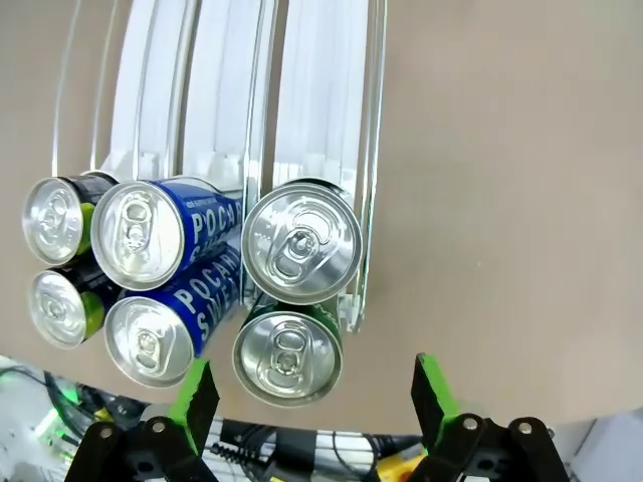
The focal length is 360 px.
sensor-to-spot at (86, 279) distance: 0.193 meters
depth reading for the Pocari can at (151, 340): 0.162 meters
depth gap the spot at (365, 467) vs the spot at (617, 375): 0.190 meters
farther from viewpoint the spot at (307, 278) vs the spot at (363, 172): the spot at (363, 172)
camera depth of the spot at (318, 462): 0.508 meters
